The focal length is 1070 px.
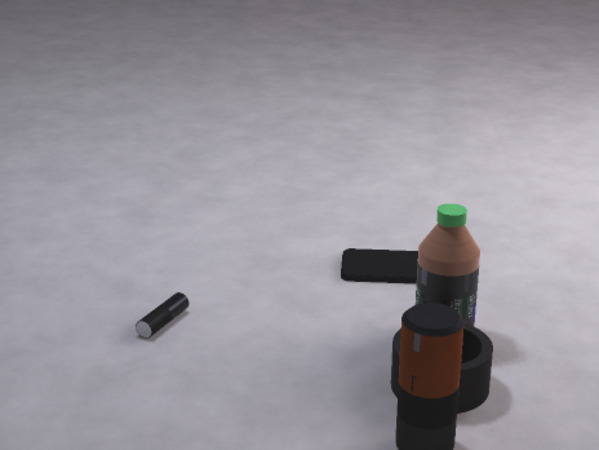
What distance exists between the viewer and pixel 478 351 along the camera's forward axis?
1.040 m

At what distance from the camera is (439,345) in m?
0.884

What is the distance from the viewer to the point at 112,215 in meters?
1.414

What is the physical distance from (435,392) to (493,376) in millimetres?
177

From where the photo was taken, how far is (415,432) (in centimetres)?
92.3

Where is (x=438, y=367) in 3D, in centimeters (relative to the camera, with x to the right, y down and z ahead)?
(11.6, 12.0, 89.3)

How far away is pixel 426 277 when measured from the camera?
1082 mm

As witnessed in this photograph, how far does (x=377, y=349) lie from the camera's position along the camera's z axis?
1.108 meters

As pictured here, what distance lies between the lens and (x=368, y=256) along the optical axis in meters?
1.287

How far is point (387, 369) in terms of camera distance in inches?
42.28

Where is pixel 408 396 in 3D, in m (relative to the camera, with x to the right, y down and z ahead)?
(0.094, 0.147, 0.914)

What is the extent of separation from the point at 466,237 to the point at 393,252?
23.2 cm

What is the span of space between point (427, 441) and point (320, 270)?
381mm

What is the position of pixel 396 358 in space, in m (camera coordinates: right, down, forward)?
(0.093, 0.127, 1.014)

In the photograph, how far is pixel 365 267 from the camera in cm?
126.2
